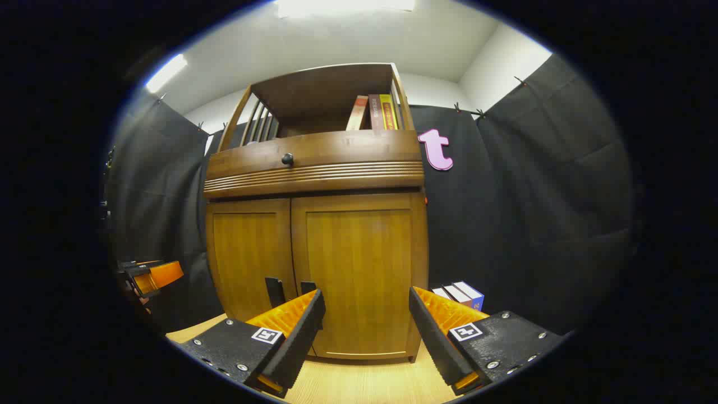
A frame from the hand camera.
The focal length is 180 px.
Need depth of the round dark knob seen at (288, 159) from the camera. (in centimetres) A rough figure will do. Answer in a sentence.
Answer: The distance between the lens and the round dark knob seen at (288, 159) is 36 cm.
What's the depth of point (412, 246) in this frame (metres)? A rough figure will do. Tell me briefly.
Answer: Along the camera's viewing axis, point (412, 246) is 0.34 m out.
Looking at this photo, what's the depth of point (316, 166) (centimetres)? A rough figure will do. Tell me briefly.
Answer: The camera is separated from point (316, 166) by 37 cm.
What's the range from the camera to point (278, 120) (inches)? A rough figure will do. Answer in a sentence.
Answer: From the viewpoint of this photo, point (278, 120) is 34 in away.
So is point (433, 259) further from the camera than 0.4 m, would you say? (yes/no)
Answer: yes
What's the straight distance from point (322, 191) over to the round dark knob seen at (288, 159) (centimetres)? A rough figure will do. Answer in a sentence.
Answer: Measured point to point, point (322, 191) and the round dark knob seen at (288, 159) are 11 cm apart.
